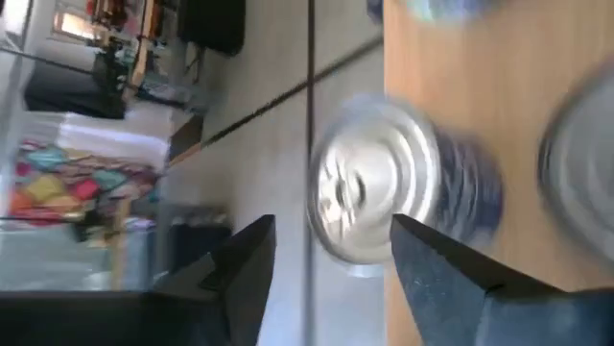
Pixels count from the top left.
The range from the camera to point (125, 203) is 249 cm.
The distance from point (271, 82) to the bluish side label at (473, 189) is 253 cm.
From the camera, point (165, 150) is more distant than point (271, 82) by 198 cm.
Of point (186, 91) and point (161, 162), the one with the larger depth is point (161, 162).
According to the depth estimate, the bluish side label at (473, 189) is 15 cm from the camera.
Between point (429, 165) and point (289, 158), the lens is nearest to point (429, 165).
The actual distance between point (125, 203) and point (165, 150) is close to 219 cm.
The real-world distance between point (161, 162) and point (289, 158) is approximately 306 cm.
